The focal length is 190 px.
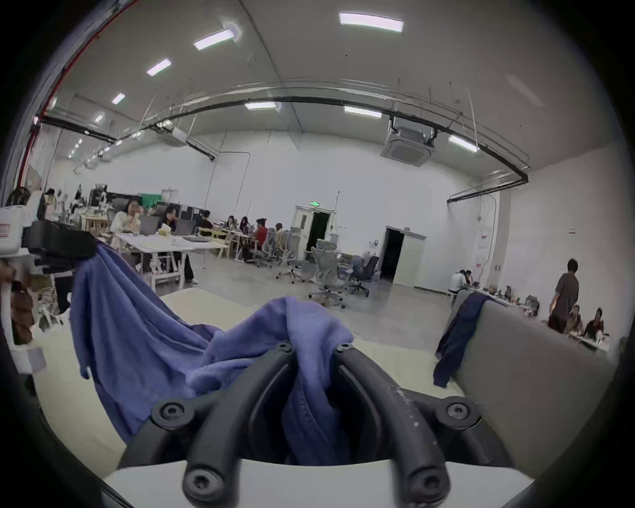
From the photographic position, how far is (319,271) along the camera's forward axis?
119.09 inches

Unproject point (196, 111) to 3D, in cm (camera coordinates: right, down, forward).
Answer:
(-314.6, -371.2, 325.1)

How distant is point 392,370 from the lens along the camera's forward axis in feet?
2.823

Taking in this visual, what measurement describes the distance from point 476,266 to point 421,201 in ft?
11.511

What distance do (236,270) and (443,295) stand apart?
748.1 centimetres

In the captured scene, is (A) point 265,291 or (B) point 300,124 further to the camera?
(B) point 300,124

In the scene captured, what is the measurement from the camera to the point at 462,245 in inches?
244.73

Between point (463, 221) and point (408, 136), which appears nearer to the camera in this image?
point (408, 136)

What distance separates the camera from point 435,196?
6.346 m

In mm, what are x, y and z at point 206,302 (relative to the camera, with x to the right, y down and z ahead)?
(-802, 345, 1172)

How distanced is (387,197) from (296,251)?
4592 millimetres

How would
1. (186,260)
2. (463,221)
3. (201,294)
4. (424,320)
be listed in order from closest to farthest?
(201,294), (186,260), (424,320), (463,221)

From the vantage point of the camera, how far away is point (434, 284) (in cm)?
655.9

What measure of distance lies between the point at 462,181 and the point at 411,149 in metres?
5.173

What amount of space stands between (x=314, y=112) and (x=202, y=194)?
6.218 metres

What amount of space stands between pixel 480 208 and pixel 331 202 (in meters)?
6.463

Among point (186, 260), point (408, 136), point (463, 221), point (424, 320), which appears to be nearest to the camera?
point (186, 260)

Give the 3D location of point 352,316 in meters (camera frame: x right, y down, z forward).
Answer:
(0.562, 1.007, 2.906)

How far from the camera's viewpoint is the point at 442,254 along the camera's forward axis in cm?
644.0

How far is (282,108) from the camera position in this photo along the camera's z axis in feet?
15.538

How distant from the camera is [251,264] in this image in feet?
16.101

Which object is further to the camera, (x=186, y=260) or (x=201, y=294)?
(x=186, y=260)

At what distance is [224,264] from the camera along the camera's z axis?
421.0cm
